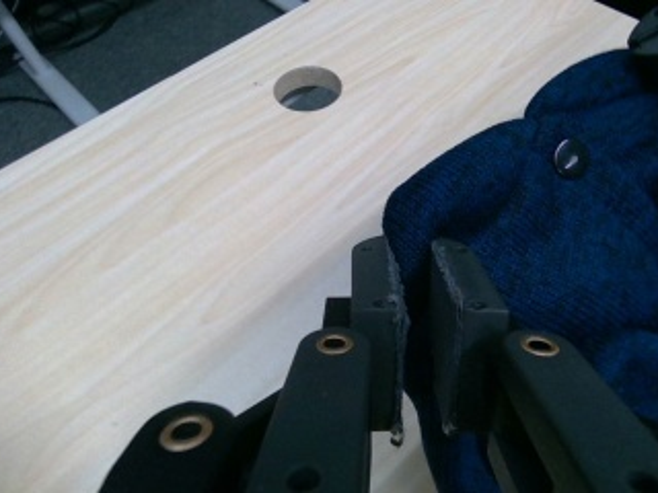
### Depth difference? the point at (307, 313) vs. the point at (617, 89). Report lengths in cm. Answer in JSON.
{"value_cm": 9.5}

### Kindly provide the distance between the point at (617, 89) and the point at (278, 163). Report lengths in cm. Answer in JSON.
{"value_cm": 20.2}

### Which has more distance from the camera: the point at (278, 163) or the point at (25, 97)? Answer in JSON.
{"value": "point at (25, 97)"}

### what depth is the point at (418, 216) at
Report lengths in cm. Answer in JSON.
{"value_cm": 9.2}

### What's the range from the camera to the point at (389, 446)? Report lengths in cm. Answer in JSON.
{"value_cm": 20.0}

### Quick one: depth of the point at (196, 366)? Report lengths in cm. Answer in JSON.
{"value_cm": 23.0}

